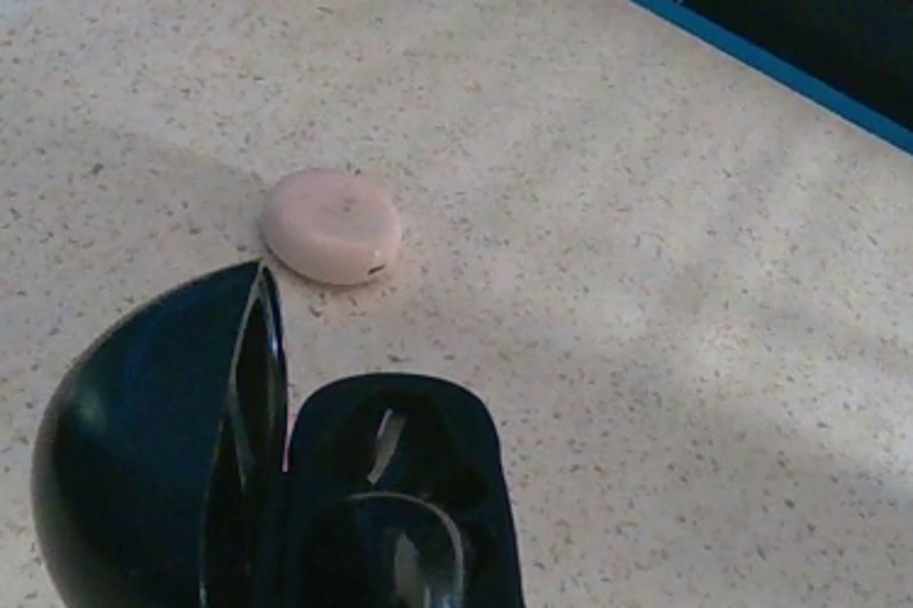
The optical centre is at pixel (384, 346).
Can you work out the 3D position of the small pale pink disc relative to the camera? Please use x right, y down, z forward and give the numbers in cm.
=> (-2.0, -4.3, 32.5)
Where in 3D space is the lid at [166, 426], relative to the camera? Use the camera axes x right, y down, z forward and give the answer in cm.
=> (-1.5, 0.6, 6.7)
